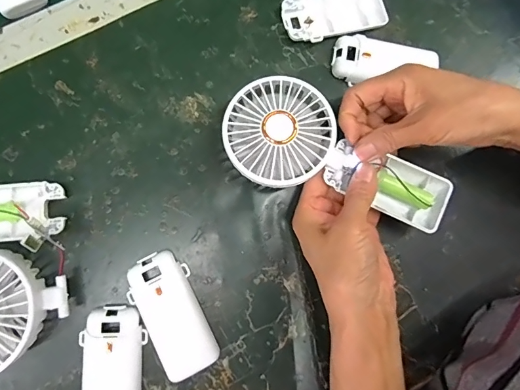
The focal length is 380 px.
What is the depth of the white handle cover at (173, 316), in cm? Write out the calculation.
Edges: (145, 257), (202, 370)
Real span ≈ 10.0 cm
Span in the image = √((202 - 145)² + (370 - 257)²) = 127 px
Distance = focal length × real span / span in the image = 380 × 10.0 / 127 = 29.9 cm
